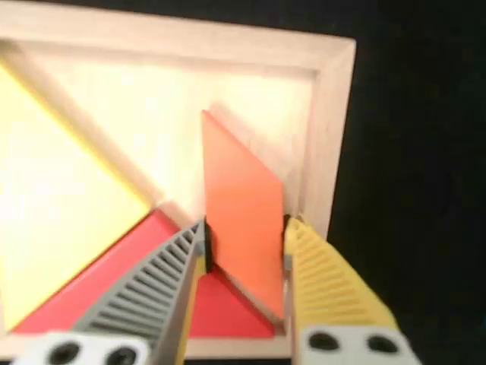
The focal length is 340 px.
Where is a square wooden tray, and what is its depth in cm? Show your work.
Pixel: (132, 79)
Edges: (156, 206), (178, 19)
Size in the image = sqrt((178 - 156)^2 + (206 - 19)^2) = 188 px
Physical size ≈ 6.9 cm
Distance from the camera = focal length * physical size / size in the image = 340 * 6.9 / 188 = 12.5 cm
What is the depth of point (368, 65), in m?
0.13
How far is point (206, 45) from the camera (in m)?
0.12
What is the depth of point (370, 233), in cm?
14.7
